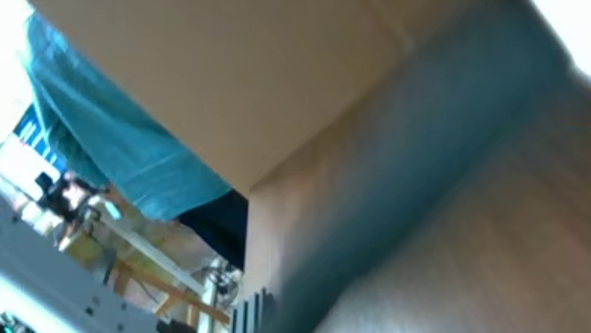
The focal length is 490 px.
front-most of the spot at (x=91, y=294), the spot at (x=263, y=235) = The spot at (x=91, y=294).
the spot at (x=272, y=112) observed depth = 87.8 centimetres.
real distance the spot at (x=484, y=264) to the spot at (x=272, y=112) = 51.3 centimetres.
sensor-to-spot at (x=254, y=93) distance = 85.8 centimetres.
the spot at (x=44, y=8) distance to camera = 76.4 centimetres.
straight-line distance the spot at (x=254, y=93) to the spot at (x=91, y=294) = 55.7 centimetres.
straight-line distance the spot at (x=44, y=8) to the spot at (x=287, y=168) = 48.5 centimetres.
